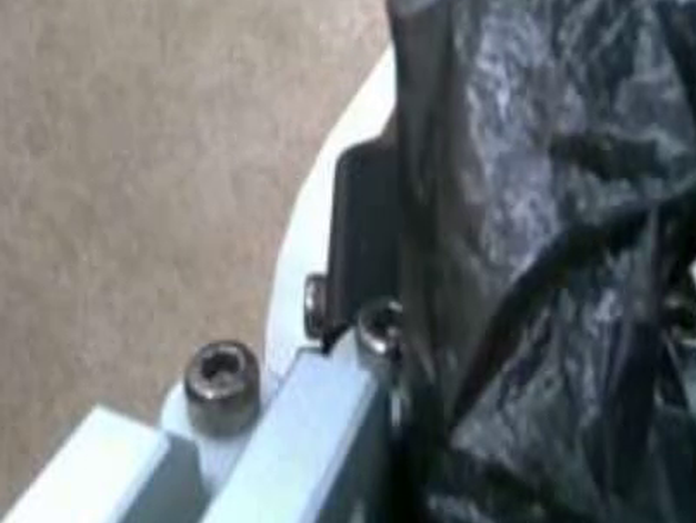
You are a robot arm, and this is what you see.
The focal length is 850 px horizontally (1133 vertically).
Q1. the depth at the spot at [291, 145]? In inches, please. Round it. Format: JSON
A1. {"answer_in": 27}

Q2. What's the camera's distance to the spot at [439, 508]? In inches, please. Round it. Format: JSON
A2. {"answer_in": 4}

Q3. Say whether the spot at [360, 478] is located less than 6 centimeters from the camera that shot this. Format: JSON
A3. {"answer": false}

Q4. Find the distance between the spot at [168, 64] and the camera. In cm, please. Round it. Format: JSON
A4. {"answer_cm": 69}

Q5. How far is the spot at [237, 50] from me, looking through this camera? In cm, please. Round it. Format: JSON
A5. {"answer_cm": 71}

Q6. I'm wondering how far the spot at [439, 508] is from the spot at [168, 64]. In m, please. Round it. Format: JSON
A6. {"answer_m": 0.63}

